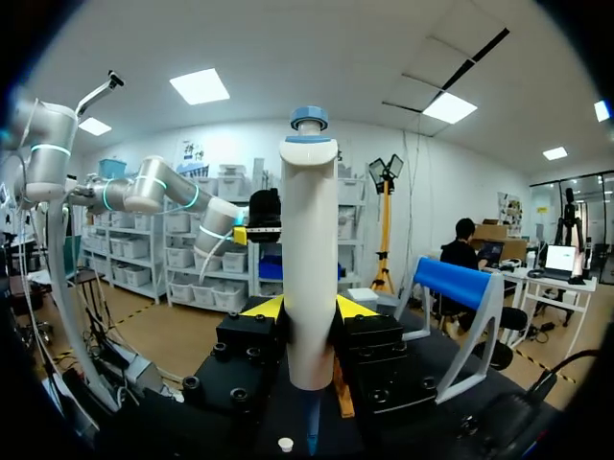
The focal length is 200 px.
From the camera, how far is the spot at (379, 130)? Roughly 2.67 m.
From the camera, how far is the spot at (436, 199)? Roughly 2.71 m.
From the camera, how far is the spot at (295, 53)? Roughly 1.36 m.
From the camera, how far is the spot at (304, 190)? Roughly 0.08 m.
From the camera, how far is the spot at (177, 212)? Roughly 1.92 m.
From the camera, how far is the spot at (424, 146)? Roughly 2.71 m.
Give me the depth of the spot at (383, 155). Close to 2.67 m.
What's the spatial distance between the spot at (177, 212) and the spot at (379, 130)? About 2.92 m.
